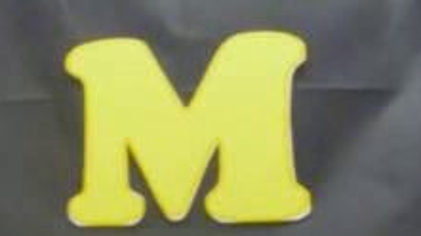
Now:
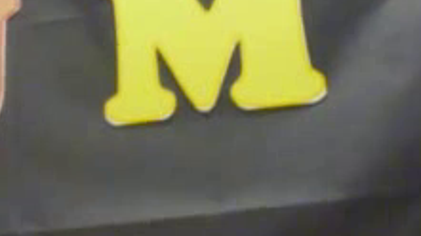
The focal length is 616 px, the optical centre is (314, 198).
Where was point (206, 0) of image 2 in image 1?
[186, 94]
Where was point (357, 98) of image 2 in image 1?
[344, 217]
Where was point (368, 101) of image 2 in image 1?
[356, 222]
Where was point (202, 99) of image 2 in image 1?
[174, 207]
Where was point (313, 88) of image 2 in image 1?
[296, 204]
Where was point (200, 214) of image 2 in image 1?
out of view
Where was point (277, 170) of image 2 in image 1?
out of view
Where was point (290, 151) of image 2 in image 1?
out of view
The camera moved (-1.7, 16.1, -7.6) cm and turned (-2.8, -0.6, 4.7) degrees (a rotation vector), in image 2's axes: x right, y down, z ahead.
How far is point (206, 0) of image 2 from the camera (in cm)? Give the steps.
In image 1: (186, 94)
Lens distortion: too large to triangulate
Estimated depth ~ 91.2 cm
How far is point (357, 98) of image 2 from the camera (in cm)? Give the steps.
In image 1: (344, 217)
Lens distortion: too large to triangulate
Estimated depth ~ 93.1 cm
